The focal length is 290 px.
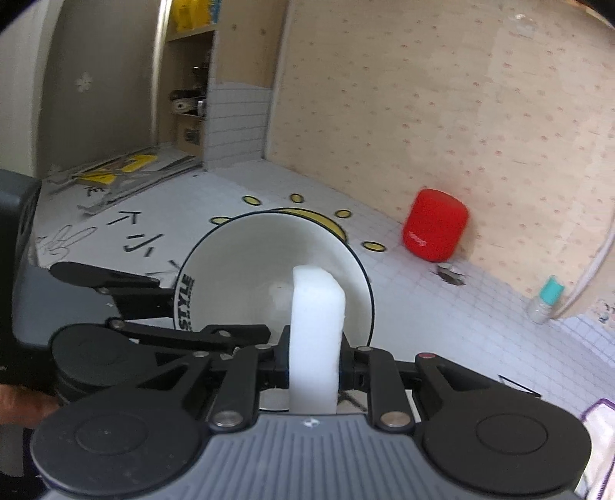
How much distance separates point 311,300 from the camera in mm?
94

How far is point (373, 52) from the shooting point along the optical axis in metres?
0.328

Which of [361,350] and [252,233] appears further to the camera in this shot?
[252,233]

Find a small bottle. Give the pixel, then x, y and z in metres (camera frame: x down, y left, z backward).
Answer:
(546,300), at (0.044, -0.308, -0.279)

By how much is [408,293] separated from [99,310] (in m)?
0.283

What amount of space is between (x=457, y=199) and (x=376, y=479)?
403 mm

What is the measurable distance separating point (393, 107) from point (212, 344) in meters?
0.390

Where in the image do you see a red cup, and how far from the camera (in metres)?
(436, 230), 0.333 metres

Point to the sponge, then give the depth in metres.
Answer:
(316, 327), 0.093 metres

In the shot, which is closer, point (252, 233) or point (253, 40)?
point (252, 233)

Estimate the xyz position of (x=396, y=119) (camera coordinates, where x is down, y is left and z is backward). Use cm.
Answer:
(-21.5, -12.5, -36.5)

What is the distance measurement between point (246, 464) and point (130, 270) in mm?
267

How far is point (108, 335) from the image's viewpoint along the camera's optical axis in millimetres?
101

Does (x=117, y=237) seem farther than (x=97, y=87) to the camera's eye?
No

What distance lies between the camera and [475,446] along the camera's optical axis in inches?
1.63

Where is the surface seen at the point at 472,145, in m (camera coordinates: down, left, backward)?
(-0.163, -0.216, -0.314)

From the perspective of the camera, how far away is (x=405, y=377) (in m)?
0.085

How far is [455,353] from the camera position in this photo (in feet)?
0.780

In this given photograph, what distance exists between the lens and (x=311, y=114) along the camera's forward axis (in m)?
0.447

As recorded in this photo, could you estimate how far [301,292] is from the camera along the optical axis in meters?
0.095
